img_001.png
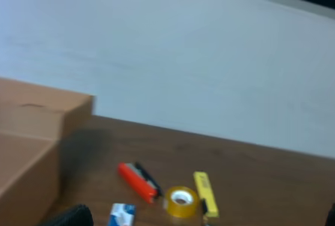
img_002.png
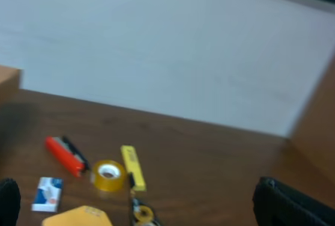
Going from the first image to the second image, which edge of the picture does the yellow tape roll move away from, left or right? right
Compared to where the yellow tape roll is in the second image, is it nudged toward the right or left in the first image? right
